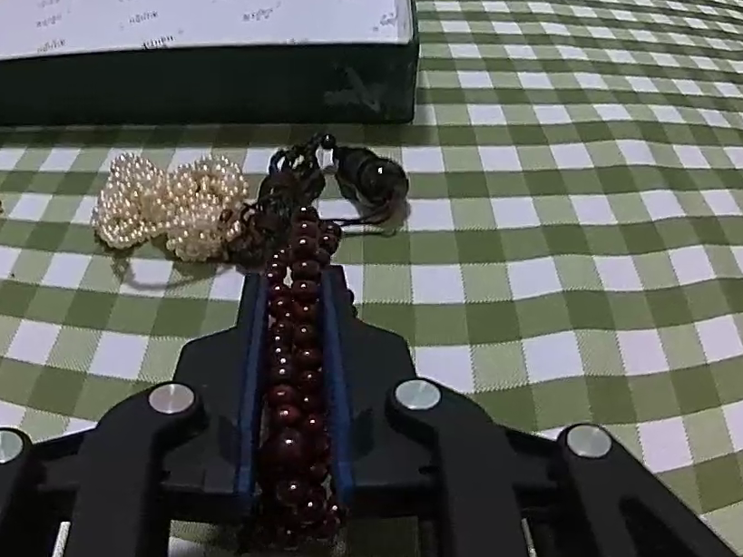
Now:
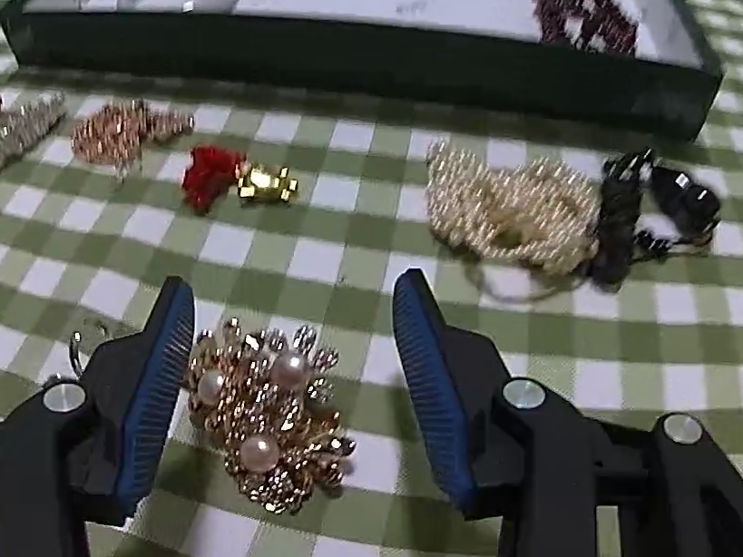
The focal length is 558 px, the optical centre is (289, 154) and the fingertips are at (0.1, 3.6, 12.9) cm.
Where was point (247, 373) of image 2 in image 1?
out of view
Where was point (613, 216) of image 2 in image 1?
[267, 201]
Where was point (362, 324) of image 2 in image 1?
[17, 311]
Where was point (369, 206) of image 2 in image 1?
[53, 215]
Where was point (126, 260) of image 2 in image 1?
out of view
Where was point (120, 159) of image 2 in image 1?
out of view
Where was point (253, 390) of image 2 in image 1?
out of view
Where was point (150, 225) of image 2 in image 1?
out of view
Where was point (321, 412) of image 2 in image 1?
out of view
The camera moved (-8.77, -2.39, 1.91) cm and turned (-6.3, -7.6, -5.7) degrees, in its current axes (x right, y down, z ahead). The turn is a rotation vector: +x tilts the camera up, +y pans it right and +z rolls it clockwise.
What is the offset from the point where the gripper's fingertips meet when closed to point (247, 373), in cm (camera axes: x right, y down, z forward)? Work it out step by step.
Match in image 1: out of view, so can't triangulate
Depth by eye ≈ 12.6 cm
Right of the camera ≈ -1.0 cm
Down from the camera ≈ 5.2 cm
Offset = (right, down, depth) - fingertips = (-1.0, 5.2, 12.6) - (0.1, 3.6, 12.9) = (-1.1, 1.6, -0.3) cm
Between the fingers? maybe
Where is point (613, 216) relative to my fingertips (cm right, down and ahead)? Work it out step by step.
Match in image 1: (267, 201)
Lens distortion: too large to triangulate
Depth by eye ≈ 15.4 cm
Right of the camera ≈ 10.2 cm
Down from the camera ≈ 2.0 cm
Offset = (right, down, depth) - fingertips = (10.2, 2.0, 15.4) - (0.1, 3.6, 12.9) = (10.1, -1.6, 2.5) cm
Between the fingers? no
